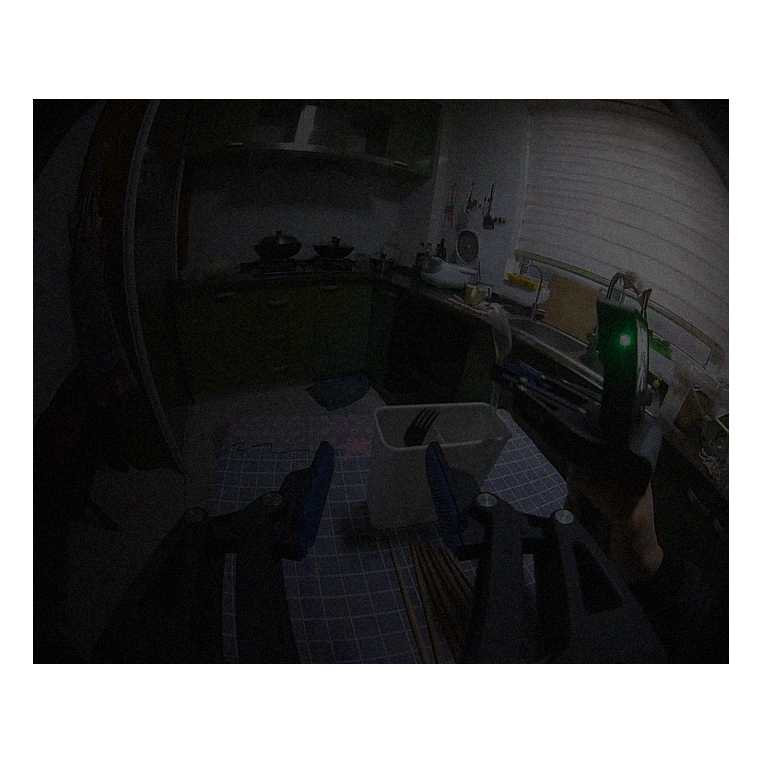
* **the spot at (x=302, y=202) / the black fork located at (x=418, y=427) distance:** 2.0 m.
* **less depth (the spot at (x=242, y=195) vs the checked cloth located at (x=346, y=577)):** The checked cloth located at (x=346, y=577).
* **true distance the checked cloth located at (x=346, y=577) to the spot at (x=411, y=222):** 2.3 m.
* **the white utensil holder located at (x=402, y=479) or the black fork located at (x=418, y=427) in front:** The white utensil holder.
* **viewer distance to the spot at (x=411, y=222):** 1.9 m.
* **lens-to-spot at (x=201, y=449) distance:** 1.2 m.
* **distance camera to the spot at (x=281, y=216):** 1.6 m.
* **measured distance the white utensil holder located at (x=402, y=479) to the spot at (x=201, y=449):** 1.4 m.
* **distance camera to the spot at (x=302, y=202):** 1.6 m.
